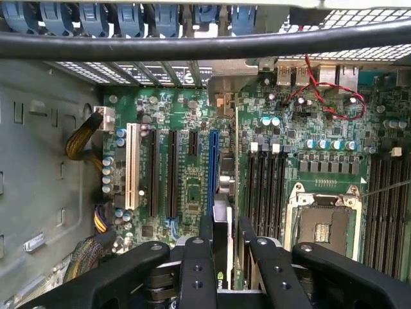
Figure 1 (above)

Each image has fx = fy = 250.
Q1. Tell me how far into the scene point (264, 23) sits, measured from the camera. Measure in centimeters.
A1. 14.1 cm

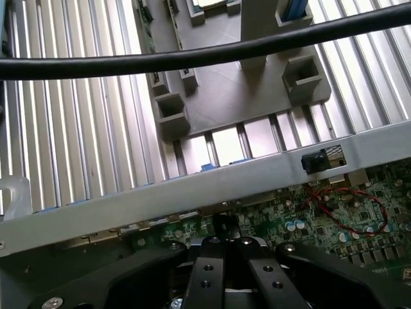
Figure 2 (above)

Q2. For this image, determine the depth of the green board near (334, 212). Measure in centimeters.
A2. 25.1 cm

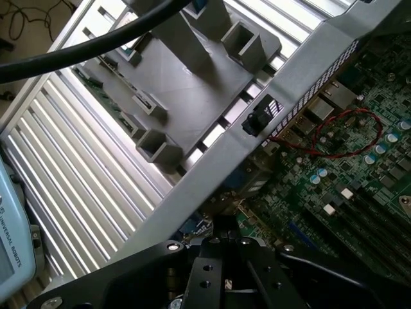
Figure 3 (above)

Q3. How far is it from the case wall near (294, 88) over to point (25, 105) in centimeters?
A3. 46.4 cm

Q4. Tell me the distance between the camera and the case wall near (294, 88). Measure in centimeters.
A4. 11.3 cm

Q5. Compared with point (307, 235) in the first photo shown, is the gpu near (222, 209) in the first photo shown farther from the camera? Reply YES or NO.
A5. NO

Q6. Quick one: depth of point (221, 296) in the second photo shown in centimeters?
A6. 7.4 cm

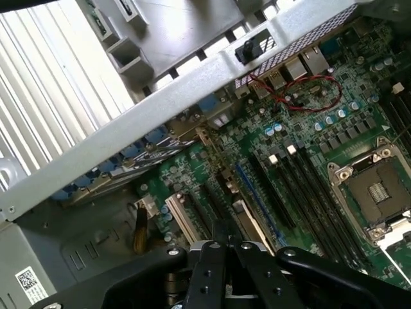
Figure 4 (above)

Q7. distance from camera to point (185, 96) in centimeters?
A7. 13.0 cm

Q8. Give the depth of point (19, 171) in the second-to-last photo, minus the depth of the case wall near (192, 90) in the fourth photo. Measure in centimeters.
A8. 27.8 cm

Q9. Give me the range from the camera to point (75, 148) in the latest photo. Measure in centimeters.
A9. 14.0 cm

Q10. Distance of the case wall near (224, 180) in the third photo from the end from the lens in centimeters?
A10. 12.0 cm

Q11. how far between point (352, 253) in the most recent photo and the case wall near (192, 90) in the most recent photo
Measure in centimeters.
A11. 24.9 cm

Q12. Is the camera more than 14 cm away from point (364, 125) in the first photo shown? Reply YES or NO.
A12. YES

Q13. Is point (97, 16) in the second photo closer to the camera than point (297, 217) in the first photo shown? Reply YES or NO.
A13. NO

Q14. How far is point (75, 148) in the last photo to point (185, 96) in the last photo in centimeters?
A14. 6.9 cm

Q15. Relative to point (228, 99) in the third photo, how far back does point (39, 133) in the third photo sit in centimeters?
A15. 10.5 cm

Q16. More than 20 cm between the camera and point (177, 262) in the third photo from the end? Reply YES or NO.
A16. NO

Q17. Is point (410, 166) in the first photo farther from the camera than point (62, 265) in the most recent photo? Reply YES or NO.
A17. YES

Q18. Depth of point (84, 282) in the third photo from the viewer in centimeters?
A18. 8.1 cm

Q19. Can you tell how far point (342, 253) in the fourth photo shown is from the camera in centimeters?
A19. 26.5 cm

